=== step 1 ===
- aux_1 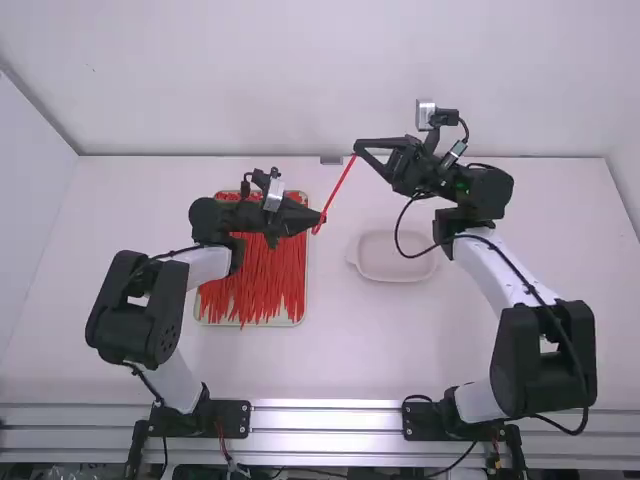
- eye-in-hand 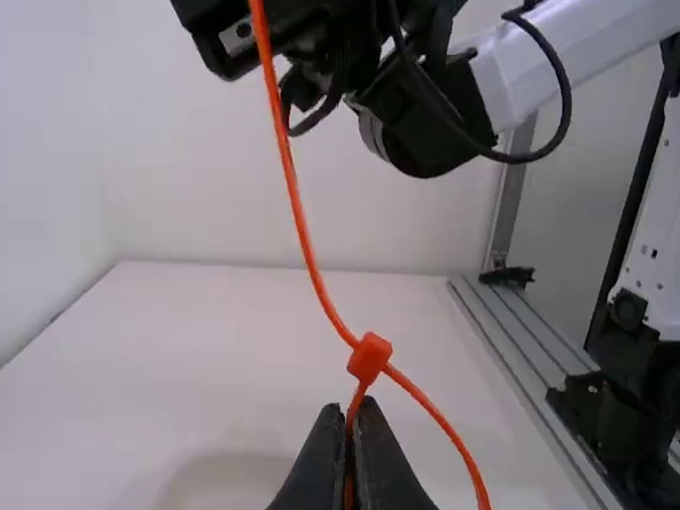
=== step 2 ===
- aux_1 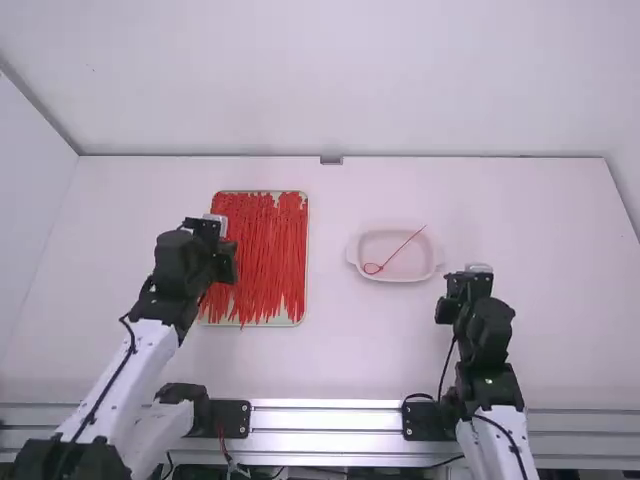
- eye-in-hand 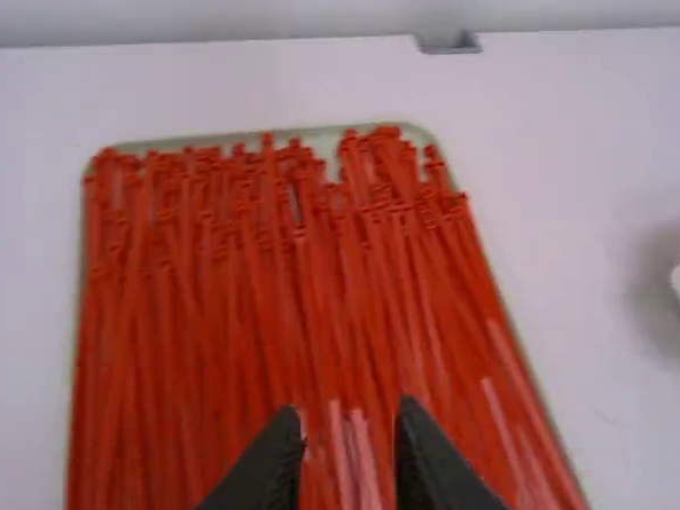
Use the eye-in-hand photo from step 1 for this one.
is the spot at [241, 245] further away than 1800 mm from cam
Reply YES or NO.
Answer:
NO.
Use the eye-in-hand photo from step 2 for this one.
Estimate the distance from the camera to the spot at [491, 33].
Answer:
466 mm.
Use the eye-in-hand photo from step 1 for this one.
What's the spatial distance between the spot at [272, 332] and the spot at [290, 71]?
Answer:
505 mm.
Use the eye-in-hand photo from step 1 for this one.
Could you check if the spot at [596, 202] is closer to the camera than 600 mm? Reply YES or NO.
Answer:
NO.
